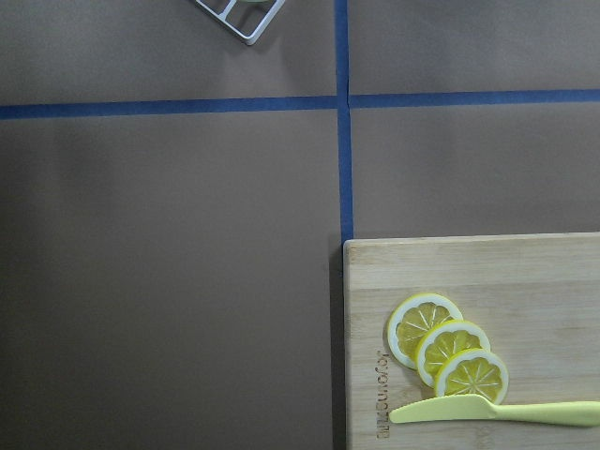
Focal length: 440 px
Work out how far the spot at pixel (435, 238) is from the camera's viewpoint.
31.6 cm

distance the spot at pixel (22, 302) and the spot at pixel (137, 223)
10.2 cm

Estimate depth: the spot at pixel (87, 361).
32.0 cm

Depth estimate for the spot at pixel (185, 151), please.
31.7 cm

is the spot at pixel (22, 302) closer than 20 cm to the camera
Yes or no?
no

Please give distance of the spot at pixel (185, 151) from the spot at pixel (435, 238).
19.2 cm

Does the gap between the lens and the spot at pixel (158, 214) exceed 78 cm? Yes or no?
no

